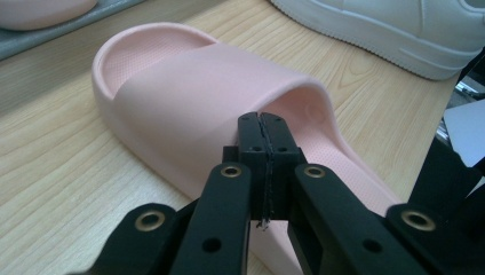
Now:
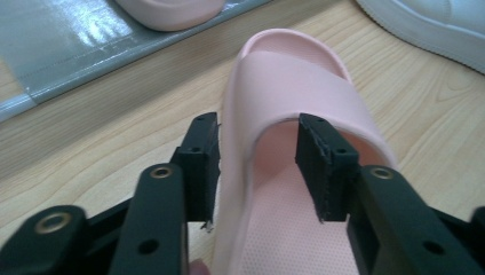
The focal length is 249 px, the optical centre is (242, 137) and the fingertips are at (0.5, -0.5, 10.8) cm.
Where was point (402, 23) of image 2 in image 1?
[303, 10]
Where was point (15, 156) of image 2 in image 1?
out of view
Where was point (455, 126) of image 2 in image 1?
[356, 111]
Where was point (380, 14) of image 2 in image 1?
[283, 2]
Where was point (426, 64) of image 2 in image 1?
[329, 51]
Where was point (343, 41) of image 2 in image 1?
[246, 32]
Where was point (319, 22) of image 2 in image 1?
[220, 13]
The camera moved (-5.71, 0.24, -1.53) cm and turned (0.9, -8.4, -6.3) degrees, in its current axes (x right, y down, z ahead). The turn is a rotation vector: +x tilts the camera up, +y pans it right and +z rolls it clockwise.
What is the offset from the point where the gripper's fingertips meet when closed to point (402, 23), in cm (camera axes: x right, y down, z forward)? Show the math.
Same point in image 1: (303, 10)
Lens distortion: small
Without the rotation = (303, 10) rotated by (-0.9, 8.4, 6.3) degrees = (357, 18)
Parallax in x = 357 - 402 = -45 px
Pixels from centre = 357 - 242 = 115 px
Depth = (focal length · move right - pixels from centre · move ahead) / parallax = (249 · (-5.71) - 115 · (-1.53)) / (-45) = (-1421.79 - (-175.95)) / (-45) = -1245.84 / (-45) = 27.7 cm
Right of the camera ≈ 18.0 cm
Down from the camera ≈ -12.8 cm
From the fingertips = (right, down, depth) - fingertips = (18.0, -12.8, 27.7) - (0.5, -0.5, 10.8) = (17.5, -12.3, 16.9) cm
Would the fingertips close on that exact spot? no
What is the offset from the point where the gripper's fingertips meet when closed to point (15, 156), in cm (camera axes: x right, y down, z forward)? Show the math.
Same point in image 1: out of view, so can't triangulate
Depth by eye ≈ 16.5 cm
Right of the camera ≈ -15.2 cm
Down from the camera ≈ 1.3 cm
From the fingertips = (right, down, depth) - fingertips = (-15.2, 1.3, 16.5) - (0.5, -0.5, 10.8) = (-15.7, 1.8, 5.7) cm
Would the fingertips close on that exact spot? no
